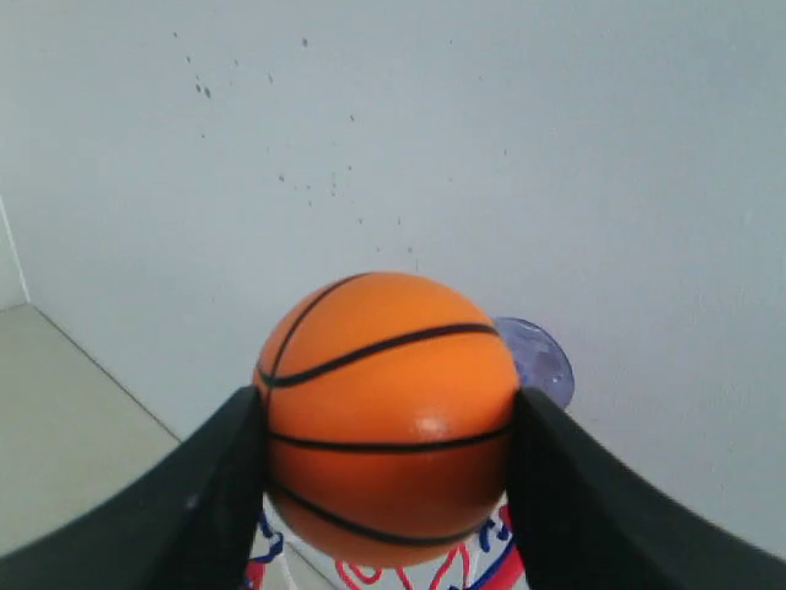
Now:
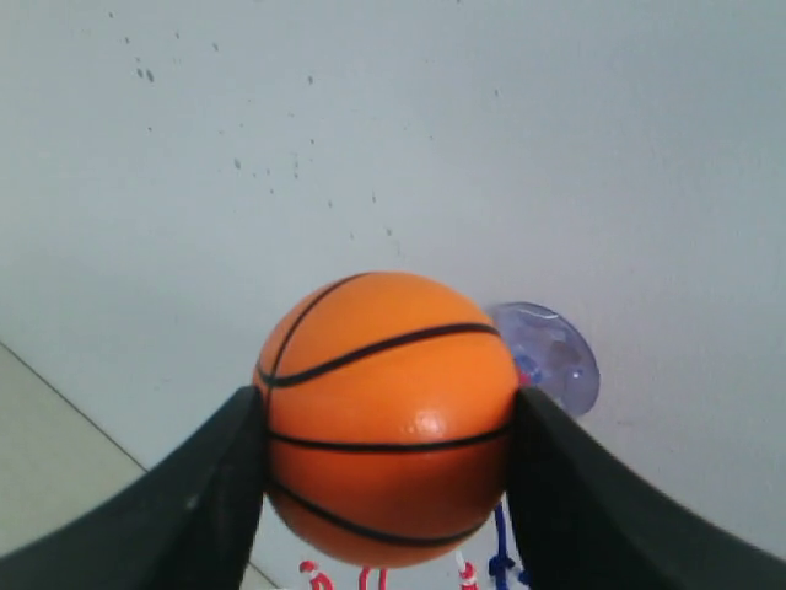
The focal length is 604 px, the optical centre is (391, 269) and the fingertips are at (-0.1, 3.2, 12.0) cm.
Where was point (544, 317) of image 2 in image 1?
[531, 330]
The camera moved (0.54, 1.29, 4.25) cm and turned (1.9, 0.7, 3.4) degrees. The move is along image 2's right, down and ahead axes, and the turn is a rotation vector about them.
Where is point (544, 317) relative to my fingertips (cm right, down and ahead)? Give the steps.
Match in image 1: (531, 330)
Lens distortion: small
With the camera's turn undone = (531, 330) rotated by (-1.9, -0.7, -3.4) degrees = (528, 342)
Disparity in y = 342 - 317 = 25 px
Pixels from centre = 342 - 269 = 73 px
Depth = (focal length · move down - pixels from centre · move ahead) / disparity = (604 · 1.29 - 73 · 4.25) / 25 = (779.16 - 310.25) / 25 = 468.91 / 25 = 18.8 cm
Right of the camera = (x - centre x) · depth / focal length = (544 - 391) · 18.8 / 604 = 4.8 cm
Down from the camera = (y - centre y) · depth / focal length = (317 - 269) · 18.8 / 604 = 1.5 cm
Offset = (right, down, depth) - fingertips = (4.8, 1.5, 18.8) - (-0.1, 3.2, 12.0) = (4.9, -1.7, 6.8) cm
Between the fingers? no
